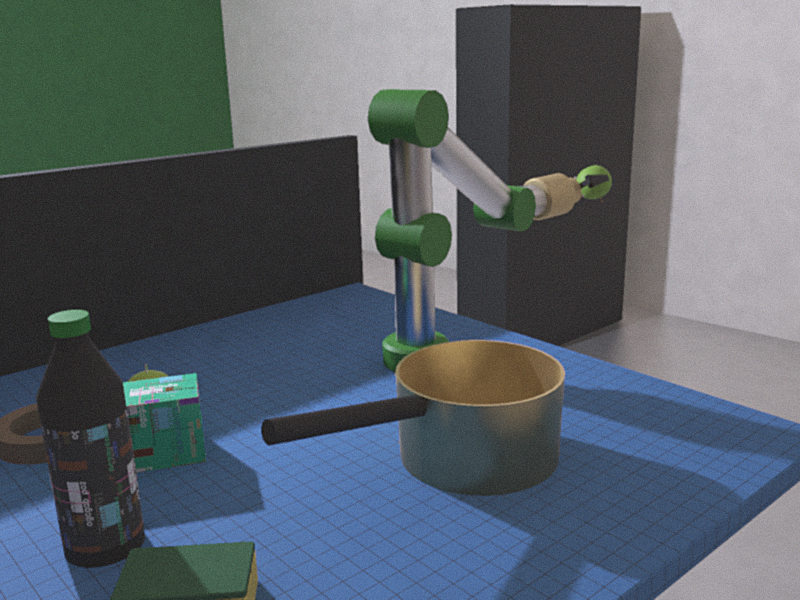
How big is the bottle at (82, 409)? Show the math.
Actual size ≈ 21.7 cm
Opposite edges: (66, 311), (108, 564)
Size in the image = sqrt((108 - 66)^2 + (564 - 311)^2) = 256 px
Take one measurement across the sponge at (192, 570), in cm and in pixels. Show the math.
Actual size ≈ 10.1 cm
Opposite edges: (122, 570), (256, 570)
Size in the image = 256 - 122 = 134 px
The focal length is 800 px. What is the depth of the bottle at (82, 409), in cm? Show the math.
Distance from the camera = focal length * actual size / size in the image = 800 * 21.7 / 256 = 67.8 cm
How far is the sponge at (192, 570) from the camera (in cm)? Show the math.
Distance from the camera = focal length * actual size / size in the image = 800 * 10.1 / 134 = 60.3 cm
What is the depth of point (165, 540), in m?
0.71
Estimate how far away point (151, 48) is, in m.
4.33
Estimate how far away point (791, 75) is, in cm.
265.8
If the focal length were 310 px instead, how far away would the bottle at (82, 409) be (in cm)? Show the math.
Distance from the camera = focal length * actual size / size in the image = 310 * 21.7 / 256 = 26.3 cm
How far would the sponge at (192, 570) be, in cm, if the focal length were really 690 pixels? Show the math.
Distance from the camera = focal length * actual size / size in the image = 690 * 10.1 / 134 = 52.0 cm
